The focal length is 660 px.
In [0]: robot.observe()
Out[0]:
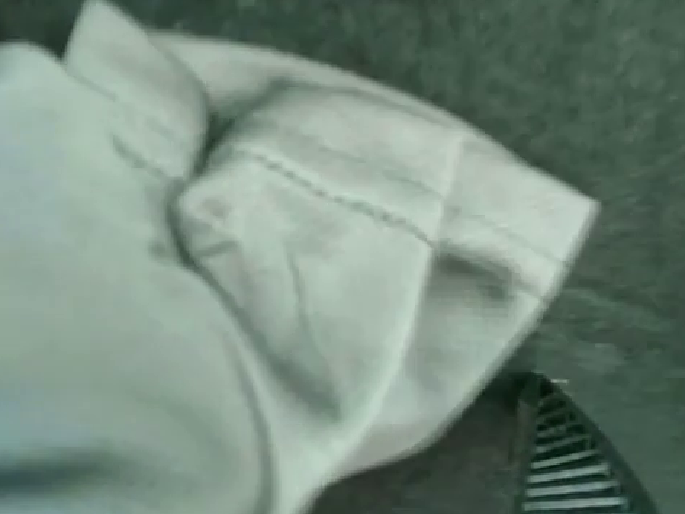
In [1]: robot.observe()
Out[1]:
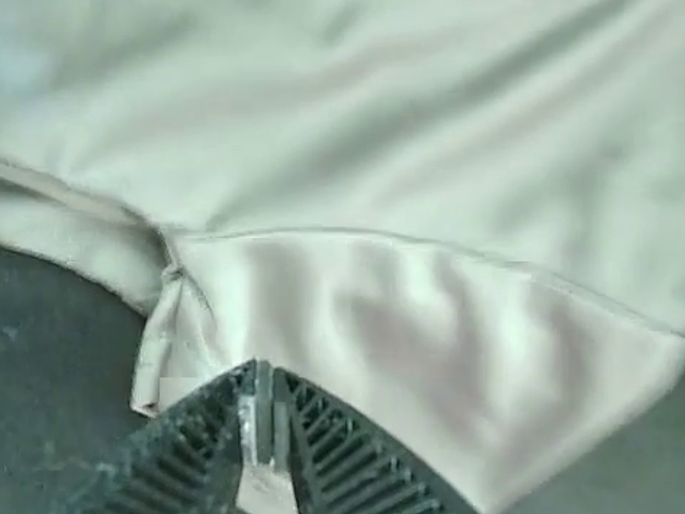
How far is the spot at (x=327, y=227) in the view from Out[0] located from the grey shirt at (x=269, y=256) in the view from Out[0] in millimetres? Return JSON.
{"answer_mm": 12}
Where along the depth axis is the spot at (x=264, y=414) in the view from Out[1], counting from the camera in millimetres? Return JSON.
{"answer_mm": 112}
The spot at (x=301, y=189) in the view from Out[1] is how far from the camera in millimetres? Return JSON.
{"answer_mm": 169}
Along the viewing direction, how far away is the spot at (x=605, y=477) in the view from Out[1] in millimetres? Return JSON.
{"answer_mm": 213}
